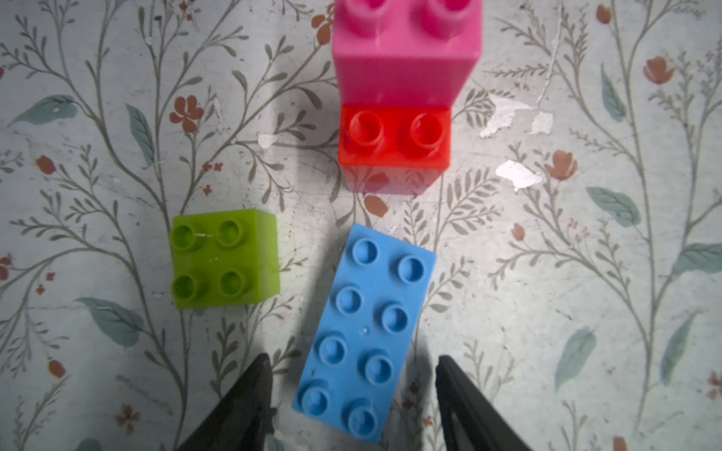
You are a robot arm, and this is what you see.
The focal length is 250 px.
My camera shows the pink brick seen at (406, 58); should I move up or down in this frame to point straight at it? up
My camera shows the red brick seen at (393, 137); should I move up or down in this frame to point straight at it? up
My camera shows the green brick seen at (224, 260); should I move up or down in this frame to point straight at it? up
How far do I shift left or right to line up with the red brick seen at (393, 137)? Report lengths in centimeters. 0.9 right
